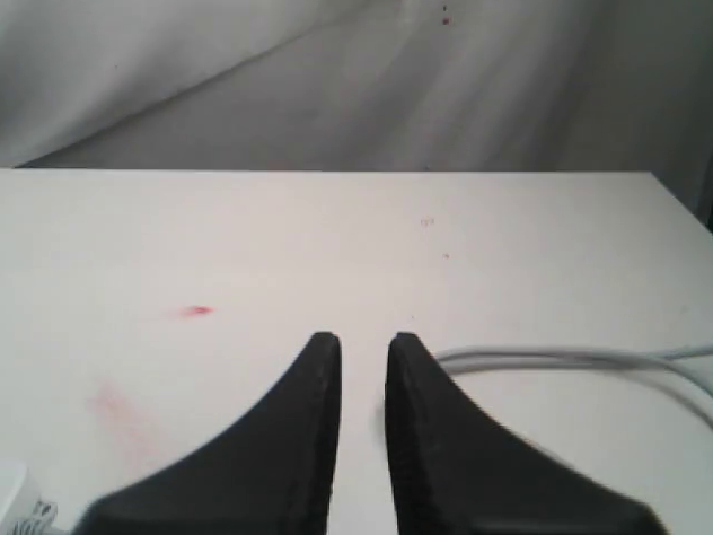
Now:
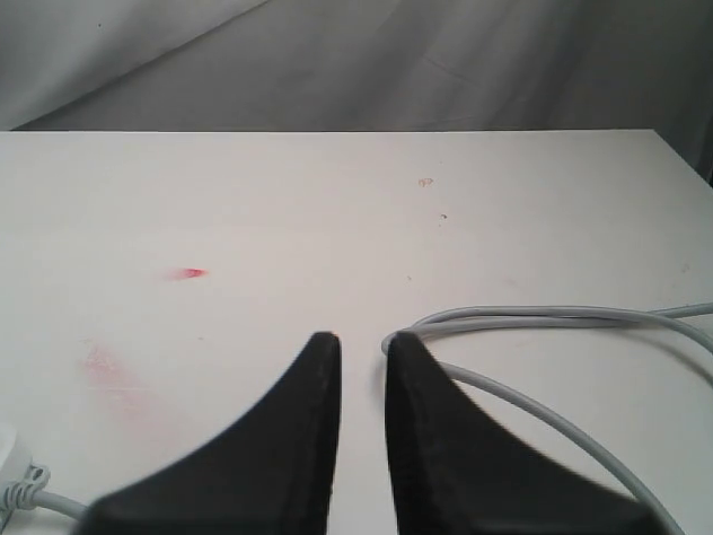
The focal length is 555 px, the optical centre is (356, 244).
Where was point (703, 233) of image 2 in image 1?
[700, 275]
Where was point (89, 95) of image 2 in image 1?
[101, 134]
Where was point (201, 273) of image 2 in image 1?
[207, 311]
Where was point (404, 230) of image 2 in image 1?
[407, 270]
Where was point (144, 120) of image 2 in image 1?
[154, 158]
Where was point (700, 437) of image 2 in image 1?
[699, 479]
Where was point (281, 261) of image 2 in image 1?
[286, 299]
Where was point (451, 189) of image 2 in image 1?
[453, 229]
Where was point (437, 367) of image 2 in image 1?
on the gripper
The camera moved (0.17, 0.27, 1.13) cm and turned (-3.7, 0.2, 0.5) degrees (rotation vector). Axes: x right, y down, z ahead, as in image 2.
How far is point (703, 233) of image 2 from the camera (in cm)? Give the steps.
Same point in image 1: (700, 275)
Lens distortion: small
Corrected for the turn = (700, 275) rotated by (3.7, -0.2, -0.5) degrees = (697, 236)
Parallax in x = 697 - 703 = -6 px, too small to triangulate
Estimated depth ≈ 48.1 cm
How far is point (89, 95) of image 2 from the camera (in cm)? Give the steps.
Same point in image 1: (101, 134)
Lens distortion: small
Corrected for the turn = (101, 134) rotated by (3.7, -0.2, -0.5) degrees = (94, 98)
Parallax in x = 94 - 89 = 5 px, too small to triangulate
Estimated depth ≈ 94.7 cm
